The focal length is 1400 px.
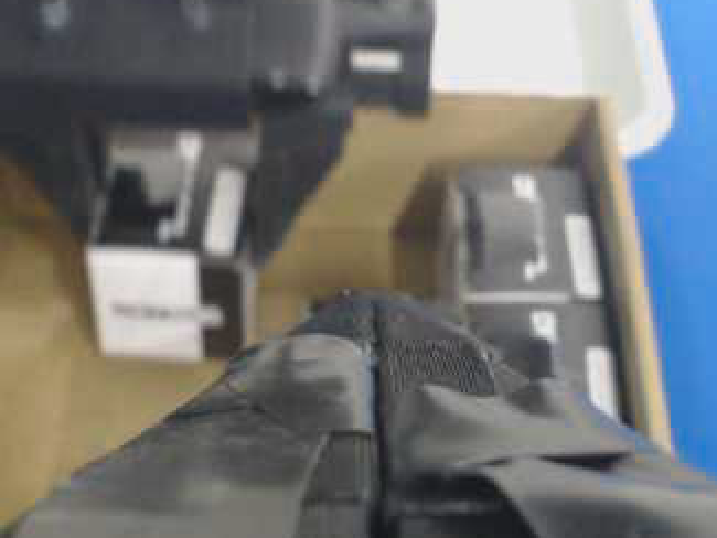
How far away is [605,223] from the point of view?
0.48 meters

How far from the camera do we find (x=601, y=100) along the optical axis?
500 millimetres

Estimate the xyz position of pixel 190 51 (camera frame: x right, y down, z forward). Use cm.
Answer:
(-4.2, -5.4, 35.3)

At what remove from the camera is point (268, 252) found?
447 mm

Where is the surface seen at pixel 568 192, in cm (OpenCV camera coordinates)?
(7.5, -2.7, 49.8)

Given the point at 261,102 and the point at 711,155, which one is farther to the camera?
the point at 711,155

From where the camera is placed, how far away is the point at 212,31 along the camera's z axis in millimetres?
355

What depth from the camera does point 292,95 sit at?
36.4 centimetres

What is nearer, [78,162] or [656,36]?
[78,162]

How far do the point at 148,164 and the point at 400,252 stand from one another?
126 millimetres

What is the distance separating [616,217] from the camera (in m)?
0.47

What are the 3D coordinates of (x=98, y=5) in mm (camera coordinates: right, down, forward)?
(-65, -66, 355)

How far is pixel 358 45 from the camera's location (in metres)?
0.40

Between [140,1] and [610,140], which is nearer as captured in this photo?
[140,1]

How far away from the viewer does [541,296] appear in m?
0.46

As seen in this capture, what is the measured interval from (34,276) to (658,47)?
0.26 m

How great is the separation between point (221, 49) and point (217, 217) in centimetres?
9.4

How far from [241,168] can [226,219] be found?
0.02 metres

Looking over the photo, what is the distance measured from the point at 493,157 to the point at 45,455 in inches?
7.56

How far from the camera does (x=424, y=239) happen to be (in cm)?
54.0
